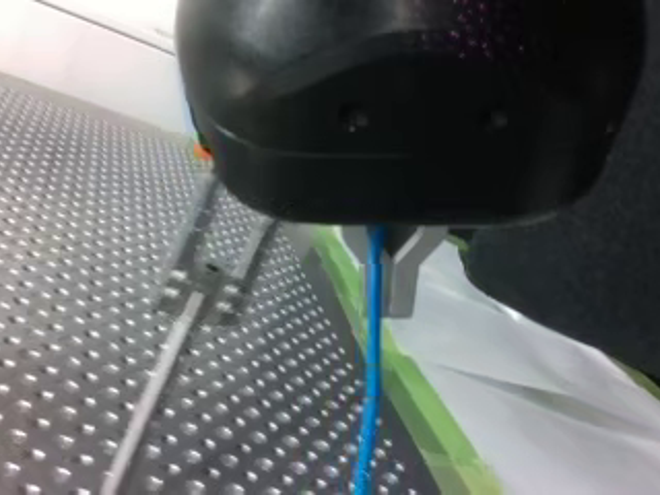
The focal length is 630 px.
Seen from the camera, the spot at pixel column 102, row 300 lies at a depth of 40.1 cm.
The actual distance between the spot at pixel column 244, row 207 and the spot at pixel column 543, row 448 is close to 38.2 cm.
Comparing the spot at pixel column 502, row 419 and the spot at pixel column 652, row 401, the smaller distance from the camera belongs to the spot at pixel column 502, row 419.
